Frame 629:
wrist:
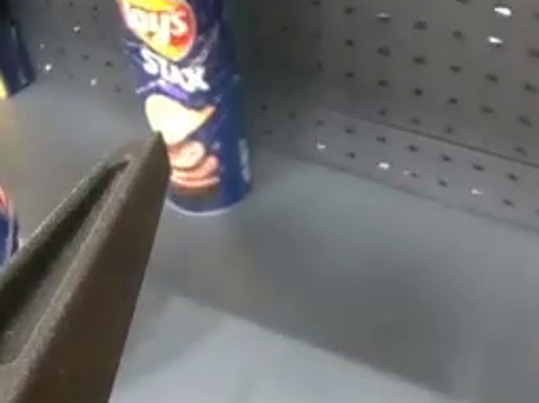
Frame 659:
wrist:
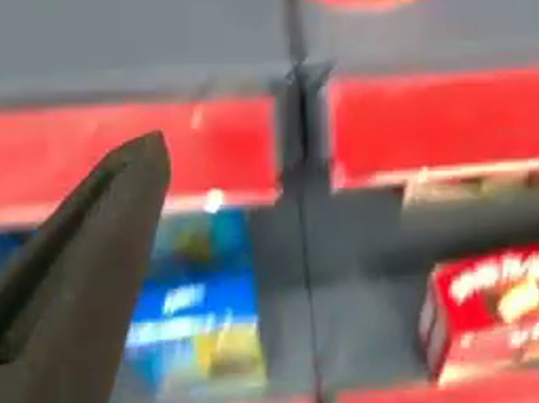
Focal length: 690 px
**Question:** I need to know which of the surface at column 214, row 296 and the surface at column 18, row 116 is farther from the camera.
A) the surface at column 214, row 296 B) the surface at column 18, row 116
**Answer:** A

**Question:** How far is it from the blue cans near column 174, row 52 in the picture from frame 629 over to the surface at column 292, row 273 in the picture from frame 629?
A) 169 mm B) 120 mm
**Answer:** A

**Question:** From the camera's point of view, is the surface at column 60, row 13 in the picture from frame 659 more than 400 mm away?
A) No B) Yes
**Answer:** A

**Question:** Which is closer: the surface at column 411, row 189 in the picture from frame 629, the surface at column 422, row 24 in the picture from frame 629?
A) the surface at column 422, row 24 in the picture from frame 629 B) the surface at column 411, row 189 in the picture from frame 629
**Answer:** A

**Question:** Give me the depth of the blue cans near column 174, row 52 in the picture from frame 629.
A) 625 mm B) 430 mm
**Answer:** B

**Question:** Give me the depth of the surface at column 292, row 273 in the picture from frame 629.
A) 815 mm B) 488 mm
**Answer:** B

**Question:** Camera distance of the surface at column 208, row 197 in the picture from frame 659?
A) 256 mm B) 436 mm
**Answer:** A

